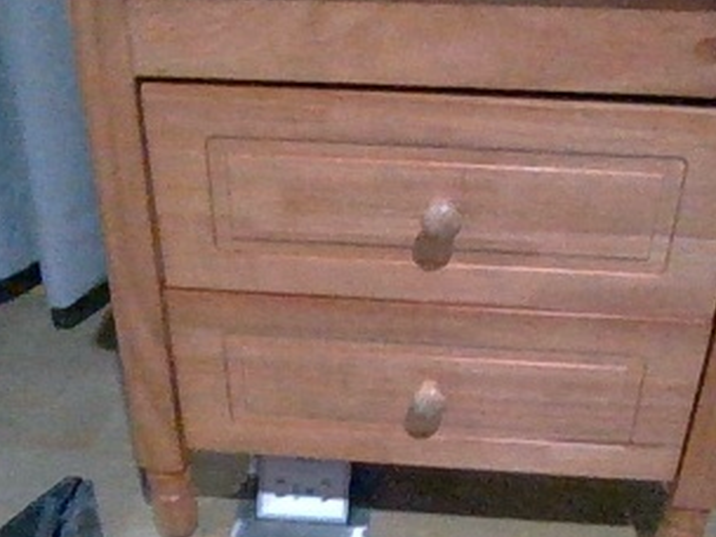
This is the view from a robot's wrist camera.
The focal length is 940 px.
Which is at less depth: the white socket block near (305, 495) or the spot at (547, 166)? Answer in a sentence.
In the comparison between the white socket block near (305, 495) and the spot at (547, 166), the closer to the camera is the spot at (547, 166).
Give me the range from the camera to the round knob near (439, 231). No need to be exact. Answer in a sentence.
The round knob near (439, 231) lies at roughly 565mm from the camera.
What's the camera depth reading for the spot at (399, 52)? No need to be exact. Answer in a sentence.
The spot at (399, 52) sits 516mm from the camera.
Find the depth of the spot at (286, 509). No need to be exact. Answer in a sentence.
The camera's distance to the spot at (286, 509) comes out to 777mm.
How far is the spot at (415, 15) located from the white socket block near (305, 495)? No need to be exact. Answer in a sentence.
The segment joining the spot at (415, 15) and the white socket block near (305, 495) has a length of 433mm.
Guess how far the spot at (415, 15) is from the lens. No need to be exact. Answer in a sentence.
In camera coordinates, the spot at (415, 15) has a depth of 503mm.
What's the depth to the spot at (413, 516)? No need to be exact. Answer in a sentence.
The spot at (413, 516) sits 804mm from the camera.
